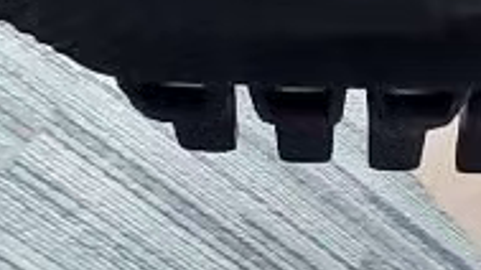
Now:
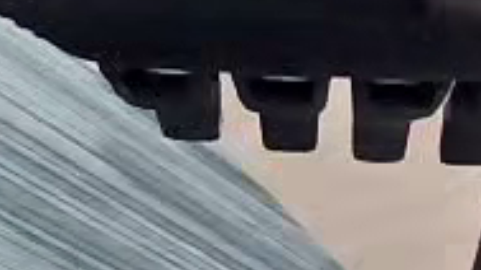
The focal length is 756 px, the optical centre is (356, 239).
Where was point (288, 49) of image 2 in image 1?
on the gripper
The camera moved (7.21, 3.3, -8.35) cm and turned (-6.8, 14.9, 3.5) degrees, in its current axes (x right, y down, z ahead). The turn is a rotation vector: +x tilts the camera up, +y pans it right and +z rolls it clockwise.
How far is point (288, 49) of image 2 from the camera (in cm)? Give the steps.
Same point in image 1: it moves with the camera, so can't triangulate
Depth ~ 7.4 cm
